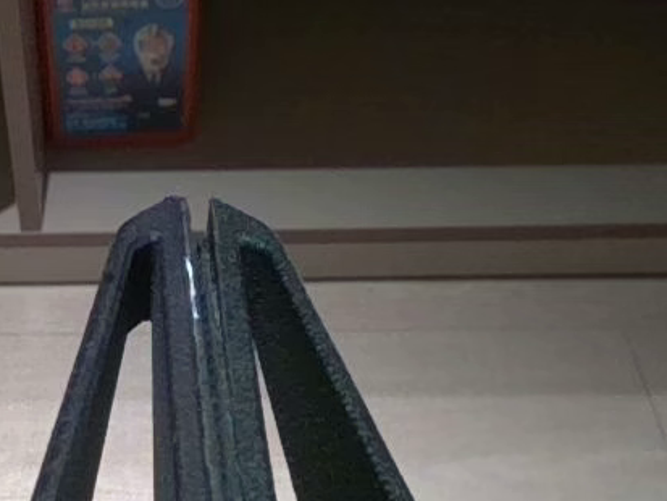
What's the depth of pixel (317, 46) in this frame? Reply in plain English. -> From the viewpoint of this photo, pixel (317, 46) is 1.085 m away.
Between pixel (302, 197) and pixel (39, 4), how far is it? Reply in plain English. -> Measured in 3D, the distance from pixel (39, 4) to pixel (302, 197) is 0.285 m.
How far back from the lens is pixel (302, 197)? Reply in plain English. -> Pixel (302, 197) is at a depth of 0.950 m.
